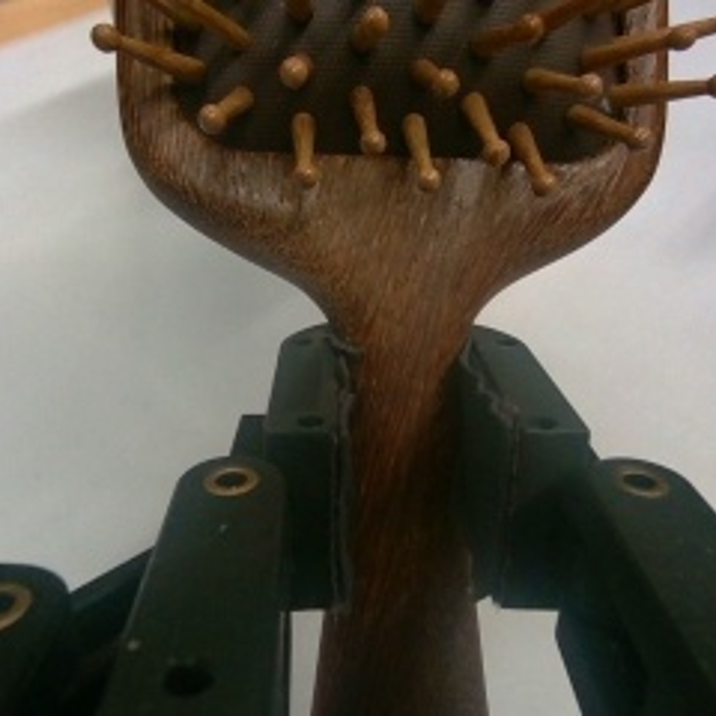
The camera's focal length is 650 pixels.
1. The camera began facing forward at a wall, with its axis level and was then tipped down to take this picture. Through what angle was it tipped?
52°
